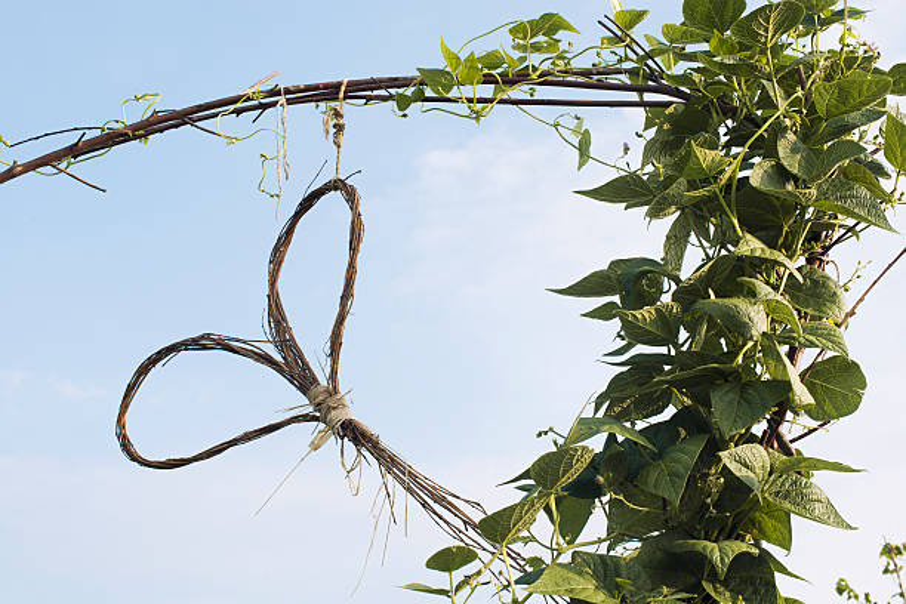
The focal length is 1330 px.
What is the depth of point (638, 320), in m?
1.227
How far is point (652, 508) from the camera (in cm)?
124.4
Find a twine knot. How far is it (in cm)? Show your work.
Location: (327, 412)
Endpoints: (320, 447), (327, 387)
Size in pixels = √((327 - 320)² + (447 - 387)²) = 60 px
True size ≈ 7.1 cm
Distance = focal length × true size / size in pixels = 1330 × 7.1 / 60 = 157.4 cm
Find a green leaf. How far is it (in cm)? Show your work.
Location: (572, 585)
Endpoints: (538, 579), (618, 597)
Size in pixels = √((618 - 538)² + (597 - 579)²) = 82 px
True size ≈ 7.1 cm
Distance = focal length × true size / size in pixels = 1330 × 7.1 / 82 = 115.2 cm
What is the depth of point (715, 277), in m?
1.258
